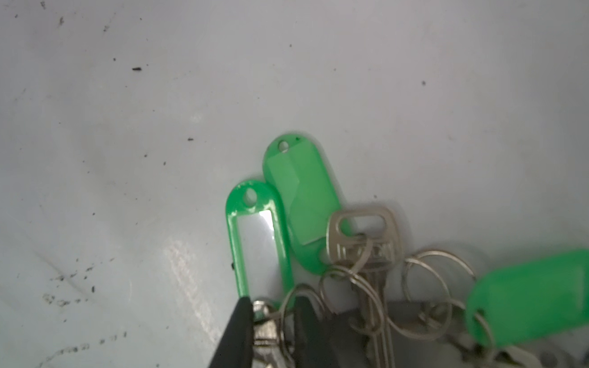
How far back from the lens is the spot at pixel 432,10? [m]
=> Somewhere near 0.104 m.
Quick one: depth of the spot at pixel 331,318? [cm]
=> 11.3 cm.
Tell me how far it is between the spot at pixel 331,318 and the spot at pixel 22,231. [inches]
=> Just about 5.4 in.
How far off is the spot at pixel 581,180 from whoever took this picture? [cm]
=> 10.3 cm, roughly.
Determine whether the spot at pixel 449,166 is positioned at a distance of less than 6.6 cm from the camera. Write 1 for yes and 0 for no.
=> 0
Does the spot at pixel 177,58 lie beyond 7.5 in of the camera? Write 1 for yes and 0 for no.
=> 0
